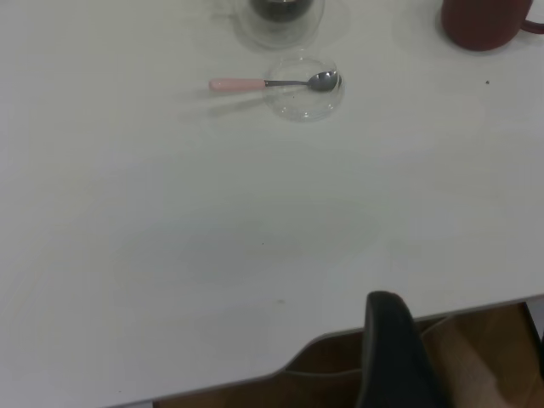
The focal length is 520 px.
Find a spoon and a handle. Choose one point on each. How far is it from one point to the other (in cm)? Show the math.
Spoon: at (324, 81), depth ≈ 57.2 cm
Handle: at (219, 84), depth ≈ 56.8 cm
Offset across the image ≈ 11.4 cm
Depth offset = 57.2 - 56.8 = 0.4 cm
Total distance = √(offset across the image² + depth offset²) = √(11.4² + 0.4²) = 11.4 cm
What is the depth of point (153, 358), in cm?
45.0
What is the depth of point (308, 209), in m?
0.51
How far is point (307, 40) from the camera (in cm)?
60.1
